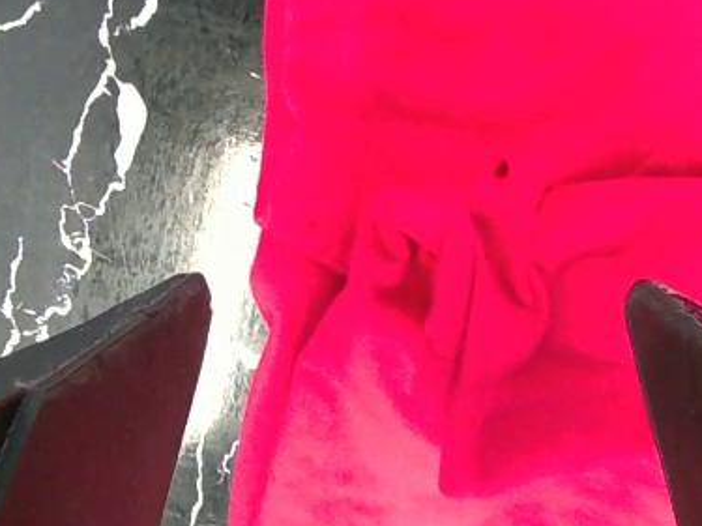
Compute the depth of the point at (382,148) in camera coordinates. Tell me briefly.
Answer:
Estimated at 195 millimeters.
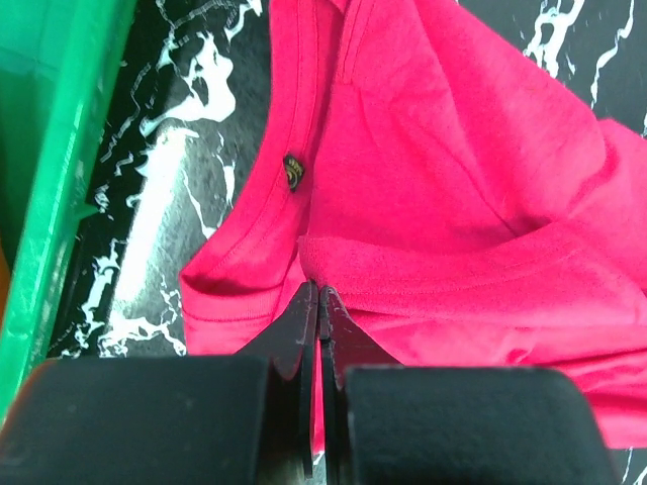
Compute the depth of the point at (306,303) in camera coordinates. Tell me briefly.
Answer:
Estimated at 122 millimeters.
